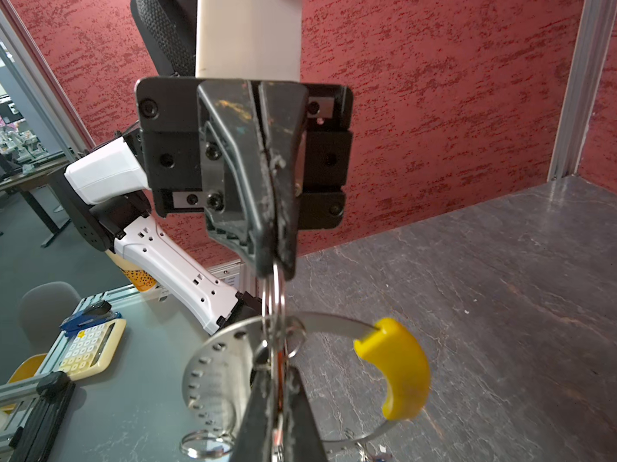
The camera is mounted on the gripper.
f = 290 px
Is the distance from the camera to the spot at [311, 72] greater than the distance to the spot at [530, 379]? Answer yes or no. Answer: yes
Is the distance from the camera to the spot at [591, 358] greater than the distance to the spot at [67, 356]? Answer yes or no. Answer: no
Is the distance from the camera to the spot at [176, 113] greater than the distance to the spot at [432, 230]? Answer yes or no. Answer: no
